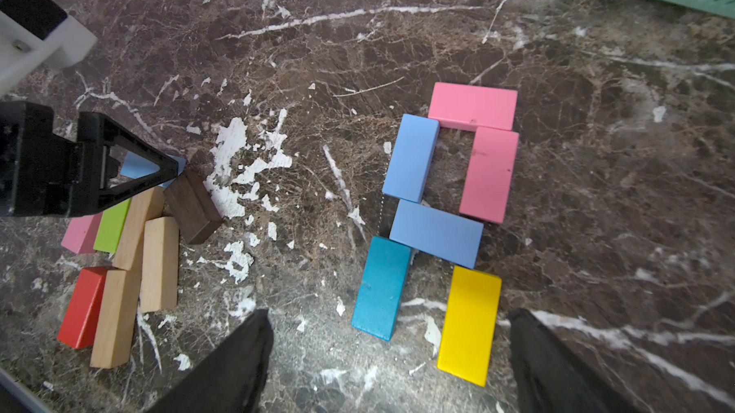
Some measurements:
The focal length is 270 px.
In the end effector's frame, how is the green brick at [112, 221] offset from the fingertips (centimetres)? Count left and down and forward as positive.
27.0, 7.4, 15.1

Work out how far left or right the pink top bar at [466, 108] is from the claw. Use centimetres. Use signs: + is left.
-5.6

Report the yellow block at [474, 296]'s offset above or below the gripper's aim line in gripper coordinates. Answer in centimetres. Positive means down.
6.2

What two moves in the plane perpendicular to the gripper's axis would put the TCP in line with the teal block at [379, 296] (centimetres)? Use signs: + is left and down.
0.7, 7.3

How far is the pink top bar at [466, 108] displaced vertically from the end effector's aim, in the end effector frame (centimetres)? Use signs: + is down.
-3.5

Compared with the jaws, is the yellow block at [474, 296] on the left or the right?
right

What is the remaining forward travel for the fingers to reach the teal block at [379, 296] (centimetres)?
7.3

